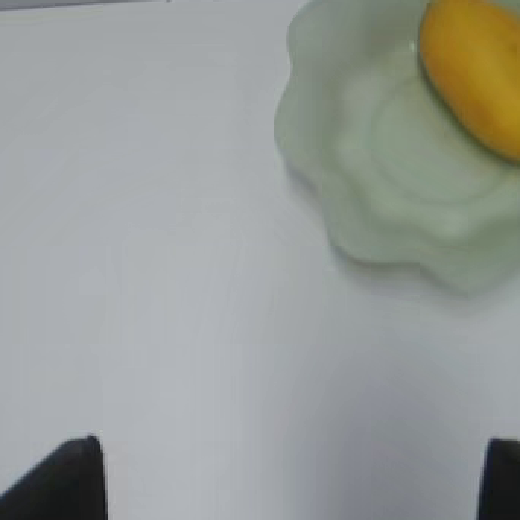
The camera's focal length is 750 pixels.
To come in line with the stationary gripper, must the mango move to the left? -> Yep
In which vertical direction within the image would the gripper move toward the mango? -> up
